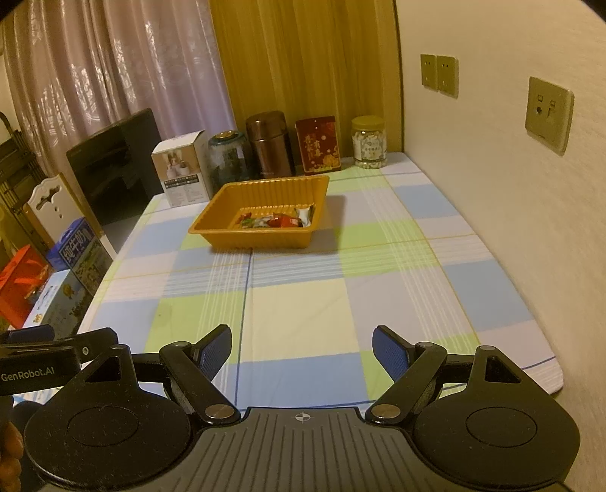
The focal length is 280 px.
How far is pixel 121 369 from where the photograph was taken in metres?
0.066

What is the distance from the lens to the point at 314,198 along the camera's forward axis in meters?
0.663

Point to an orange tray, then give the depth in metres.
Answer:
(216, 212), 0.640 metres

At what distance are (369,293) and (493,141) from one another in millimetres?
355

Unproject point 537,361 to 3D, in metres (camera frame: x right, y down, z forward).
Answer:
(0.341, 0.147, 0.289)

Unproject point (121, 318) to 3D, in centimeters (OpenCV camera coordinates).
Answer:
(-36.7, 11.5, 48.0)

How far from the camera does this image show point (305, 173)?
31.16 inches

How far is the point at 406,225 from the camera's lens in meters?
0.564

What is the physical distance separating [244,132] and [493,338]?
0.809 meters

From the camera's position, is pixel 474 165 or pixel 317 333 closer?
pixel 317 333

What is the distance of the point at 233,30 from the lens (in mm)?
567

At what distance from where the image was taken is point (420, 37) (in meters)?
0.494

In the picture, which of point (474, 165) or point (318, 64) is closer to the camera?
point (474, 165)

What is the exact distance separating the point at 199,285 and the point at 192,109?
141.0 centimetres

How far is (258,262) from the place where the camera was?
0.550 m

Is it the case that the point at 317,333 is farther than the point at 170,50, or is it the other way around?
the point at 170,50

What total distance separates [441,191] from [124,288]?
2.612ft

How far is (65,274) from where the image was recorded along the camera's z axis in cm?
76.0
